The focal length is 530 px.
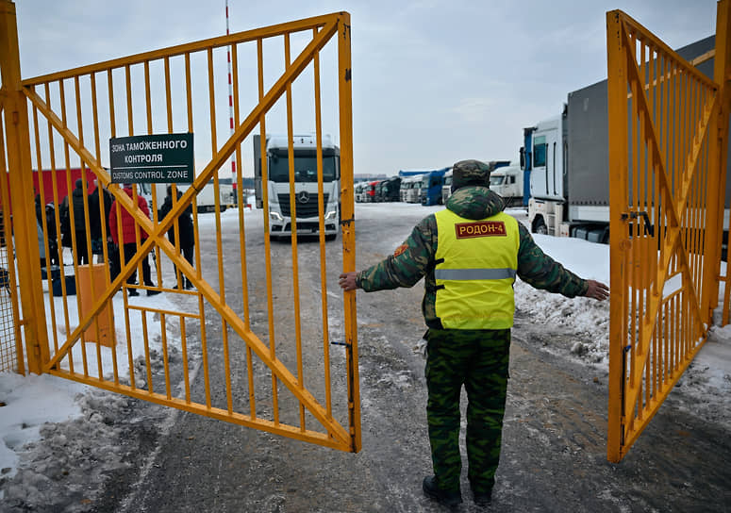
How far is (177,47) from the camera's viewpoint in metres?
3.37

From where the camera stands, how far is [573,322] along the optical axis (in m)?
6.58

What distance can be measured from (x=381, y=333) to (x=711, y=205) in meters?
3.78

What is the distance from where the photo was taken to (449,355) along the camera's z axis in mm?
2857

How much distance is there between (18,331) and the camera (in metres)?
4.51

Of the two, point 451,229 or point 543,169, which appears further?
point 543,169

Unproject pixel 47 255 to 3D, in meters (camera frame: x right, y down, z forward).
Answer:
(-2.83, -0.01, 4.74)

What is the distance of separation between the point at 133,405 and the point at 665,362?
4220mm

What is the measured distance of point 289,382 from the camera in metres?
3.27

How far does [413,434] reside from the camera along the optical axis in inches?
149

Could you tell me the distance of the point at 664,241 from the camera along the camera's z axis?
4211mm

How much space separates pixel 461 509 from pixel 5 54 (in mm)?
4632

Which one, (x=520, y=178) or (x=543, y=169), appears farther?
(x=520, y=178)

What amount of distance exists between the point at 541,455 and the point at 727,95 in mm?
4134

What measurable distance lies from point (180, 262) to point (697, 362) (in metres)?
4.58

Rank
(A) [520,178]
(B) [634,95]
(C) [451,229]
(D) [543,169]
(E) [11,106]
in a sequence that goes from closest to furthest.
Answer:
(C) [451,229] < (B) [634,95] < (E) [11,106] < (D) [543,169] < (A) [520,178]

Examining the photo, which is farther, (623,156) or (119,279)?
(119,279)

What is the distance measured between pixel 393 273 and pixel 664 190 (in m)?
2.48

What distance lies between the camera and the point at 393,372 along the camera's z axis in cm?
508

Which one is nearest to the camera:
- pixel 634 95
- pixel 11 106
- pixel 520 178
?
pixel 634 95

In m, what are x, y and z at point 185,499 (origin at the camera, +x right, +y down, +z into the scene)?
(-1.02, 1.38, 3.01)

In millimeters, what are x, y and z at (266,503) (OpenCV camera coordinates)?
(-551, 1373, 2961)

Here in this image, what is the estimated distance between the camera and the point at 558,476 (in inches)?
125
